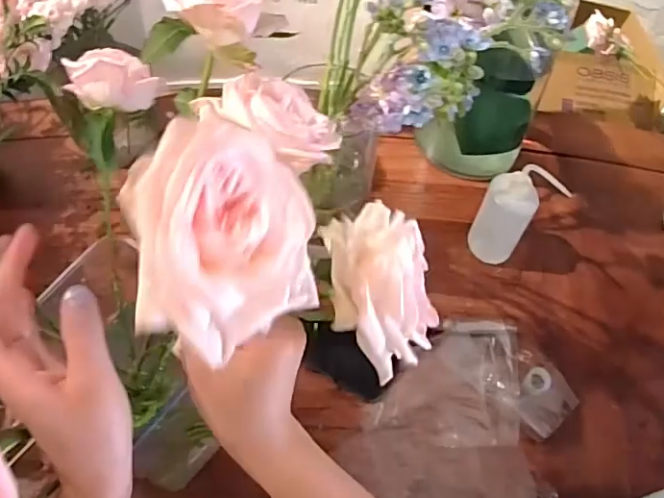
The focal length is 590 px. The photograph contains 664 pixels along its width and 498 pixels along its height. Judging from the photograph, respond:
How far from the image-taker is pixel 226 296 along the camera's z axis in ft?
0.765

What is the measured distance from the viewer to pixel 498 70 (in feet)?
2.558

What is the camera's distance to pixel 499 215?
78.3 centimetres

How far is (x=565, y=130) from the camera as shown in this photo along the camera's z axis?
3.320 feet

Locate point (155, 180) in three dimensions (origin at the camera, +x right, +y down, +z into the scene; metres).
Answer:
(-0.066, -0.027, 0.219)

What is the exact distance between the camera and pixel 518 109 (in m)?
0.855

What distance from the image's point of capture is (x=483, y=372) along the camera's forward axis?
29.34 inches

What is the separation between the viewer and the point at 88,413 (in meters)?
0.264

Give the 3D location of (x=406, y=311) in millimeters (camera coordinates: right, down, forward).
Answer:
(38, 31, 299)

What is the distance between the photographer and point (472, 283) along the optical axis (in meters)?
0.826

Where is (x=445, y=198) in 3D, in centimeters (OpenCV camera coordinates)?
(18.3, -8.3, 94.3)

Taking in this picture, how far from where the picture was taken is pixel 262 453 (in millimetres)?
331
